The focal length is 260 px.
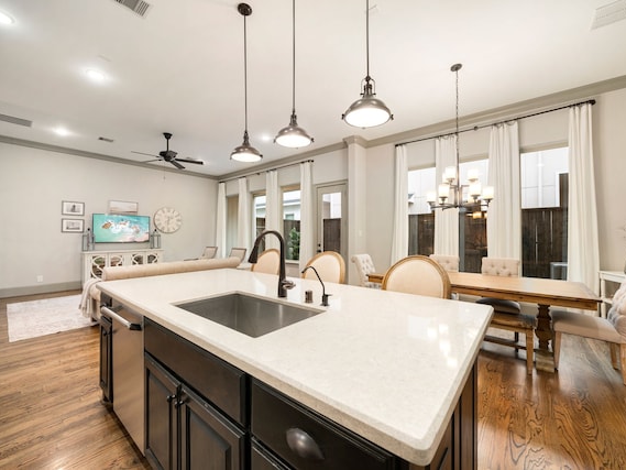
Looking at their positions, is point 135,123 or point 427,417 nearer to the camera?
point 427,417

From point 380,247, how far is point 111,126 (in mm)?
5074

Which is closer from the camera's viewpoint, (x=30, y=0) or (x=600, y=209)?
(x=30, y=0)

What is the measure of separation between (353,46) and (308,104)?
1.21 m

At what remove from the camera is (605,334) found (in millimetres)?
2136

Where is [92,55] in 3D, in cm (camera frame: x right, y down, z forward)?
(-224, -183, 273)

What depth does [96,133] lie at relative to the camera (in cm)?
484

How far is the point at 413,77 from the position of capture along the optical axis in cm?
304

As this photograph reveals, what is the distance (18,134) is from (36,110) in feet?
5.40

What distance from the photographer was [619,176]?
121 inches

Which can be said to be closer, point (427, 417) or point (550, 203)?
point (427, 417)

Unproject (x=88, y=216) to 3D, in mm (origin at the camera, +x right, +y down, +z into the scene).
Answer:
(-4956, -409, 5921)

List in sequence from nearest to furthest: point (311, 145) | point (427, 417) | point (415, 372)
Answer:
point (427, 417) < point (415, 372) < point (311, 145)

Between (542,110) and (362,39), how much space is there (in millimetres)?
2782

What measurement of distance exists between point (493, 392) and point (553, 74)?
3439 millimetres

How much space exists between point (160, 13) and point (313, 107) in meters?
2.02

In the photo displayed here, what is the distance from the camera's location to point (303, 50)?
262cm

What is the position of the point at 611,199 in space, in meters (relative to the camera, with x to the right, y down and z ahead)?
(3.55, -0.42, 3.10)

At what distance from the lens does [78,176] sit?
19.1 ft

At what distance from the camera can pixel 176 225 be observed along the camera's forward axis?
7.30m

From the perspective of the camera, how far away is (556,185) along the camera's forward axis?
3.56 metres

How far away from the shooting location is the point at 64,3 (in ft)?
6.93

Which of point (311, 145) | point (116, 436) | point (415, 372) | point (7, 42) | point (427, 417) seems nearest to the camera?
point (427, 417)
